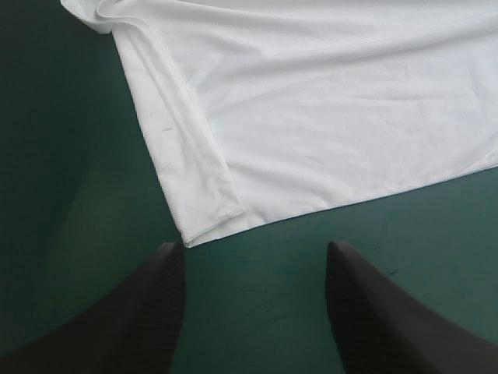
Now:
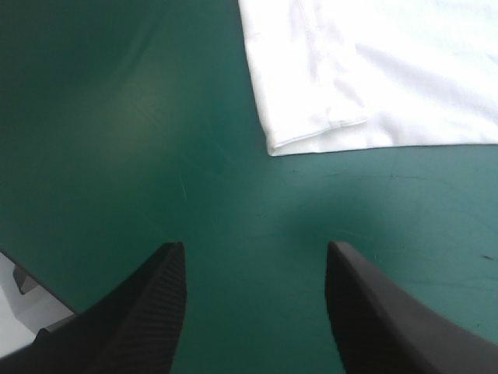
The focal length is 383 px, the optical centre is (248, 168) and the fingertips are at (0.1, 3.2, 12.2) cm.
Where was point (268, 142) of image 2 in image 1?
[183, 239]
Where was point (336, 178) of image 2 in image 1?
[234, 253]
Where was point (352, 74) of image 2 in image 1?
[228, 183]
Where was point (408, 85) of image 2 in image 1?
[265, 183]
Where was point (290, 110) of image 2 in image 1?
[194, 214]
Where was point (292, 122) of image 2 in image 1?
[196, 222]
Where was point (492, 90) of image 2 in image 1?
[314, 177]
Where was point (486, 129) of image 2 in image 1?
[316, 202]
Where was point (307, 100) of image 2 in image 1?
[203, 205]
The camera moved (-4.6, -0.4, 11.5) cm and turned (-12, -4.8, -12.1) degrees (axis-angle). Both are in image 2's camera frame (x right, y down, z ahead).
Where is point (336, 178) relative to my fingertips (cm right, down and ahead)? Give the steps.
Same point in image 1: (234, 253)
Lens distortion: small
Corrected for the turn = (234, 253) rotated by (12, 4.8, 12.1) degrees = (257, 171)
Shift in x = 257 − 336 = -79 px
Pixels from centre = 257 − 248 = 9 px
Depth = (focal length × move right − pixels from centre × move ahead) / shift = (383 × (-4.6) − 9 × 11.5) / (-79) = (-1761.8 − 103.5) / (-79) = -1865.3 / (-79) = 23.6 cm
Right of the camera = (x − centre x) × depth / focal length = (336 − 248) × 23.6 / 383 = 5.4 cm
Down from the camera = (y − centre y) × depth / focal length = (178 − 168) × 23.6 / 383 = 0.6 cm
Offset = (right, down, depth) − fingertips = (5.4, 0.6, 23.6) − (0.1, 3.2, 12.2) = (5.3, -2.6, 11.4) cm
Would closing now pinch that exact spot? no
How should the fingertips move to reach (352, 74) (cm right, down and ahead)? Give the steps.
Same point in image 1: (228, 183)
Lens distortion: small
Corrected for the turn = (228, 183) rotated by (12, 4.8, 12.1) degrees = (266, 102)
Shift in x = 266 − 352 = -86 px
Pixels from centre = 266 − 248 = 18 px
Depth = (focal length × move right − pixels from centre × move ahead) / shift = (383 × (-4.6) − 18 × 11.5) / (-86) = (-1761.8 − 207) / (-86) = -1968.8 / (-86) = 22.9 cm
Right of the camera = (x − centre x) × depth / focal length = (352 − 248) × 22.9 / 383 = 6.2 cm
Down from the camera = (y − centre y) × depth / focal length = (74 − 168) × 22.9 / 383 = -5.6 cm
Offset = (right, down, depth) − fingertips = (6.2, -5.6, 22.9) − (0.1, 3.2, 12.2) = (6.1, -8.8, 10.7) cm
Would closing now pinch that exact spot? no
